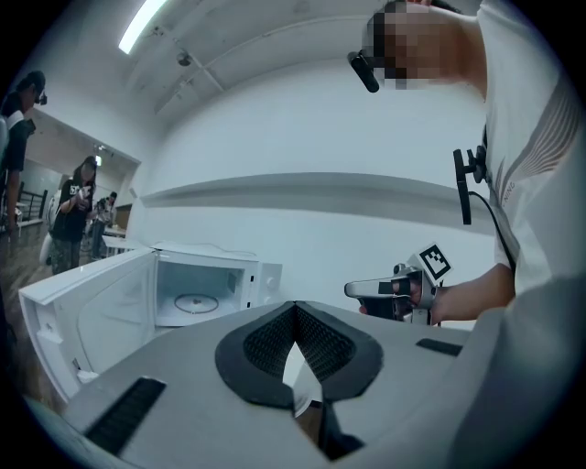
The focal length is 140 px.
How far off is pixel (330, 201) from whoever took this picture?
77.2cm
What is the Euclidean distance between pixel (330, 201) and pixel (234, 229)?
67.9cm
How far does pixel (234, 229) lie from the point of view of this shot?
95.3cm
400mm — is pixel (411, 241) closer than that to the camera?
No
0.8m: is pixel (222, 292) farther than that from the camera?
No
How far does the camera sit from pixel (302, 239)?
78.8cm
